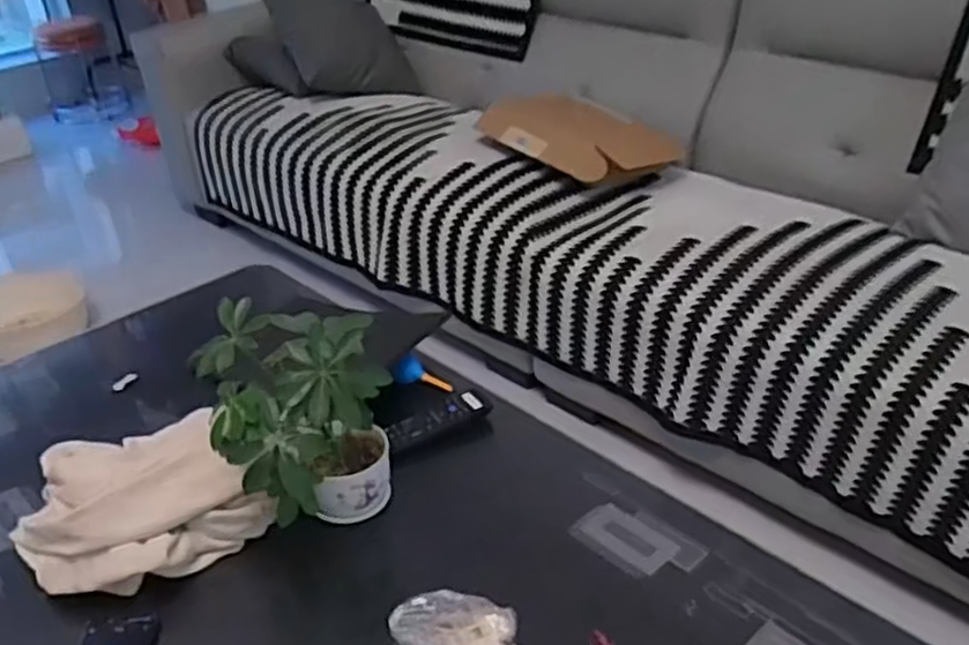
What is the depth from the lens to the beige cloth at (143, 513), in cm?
96.2
